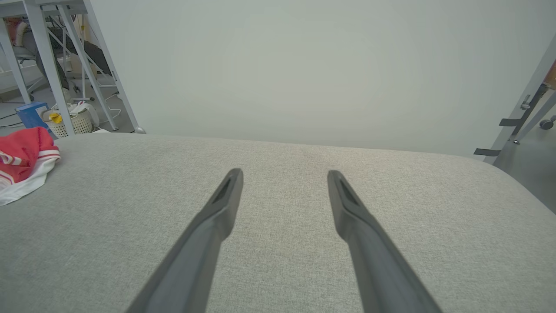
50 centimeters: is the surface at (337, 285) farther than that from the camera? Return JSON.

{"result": false}

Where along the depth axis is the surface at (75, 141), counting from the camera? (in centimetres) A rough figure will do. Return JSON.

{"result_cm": 46}

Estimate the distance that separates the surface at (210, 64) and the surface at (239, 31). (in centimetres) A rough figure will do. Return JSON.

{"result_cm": 12}

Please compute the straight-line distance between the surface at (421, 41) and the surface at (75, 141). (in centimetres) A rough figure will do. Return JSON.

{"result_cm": 80}

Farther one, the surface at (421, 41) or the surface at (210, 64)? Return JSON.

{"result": "surface at (210, 64)"}

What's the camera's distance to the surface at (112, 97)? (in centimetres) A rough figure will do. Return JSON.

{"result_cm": 169}

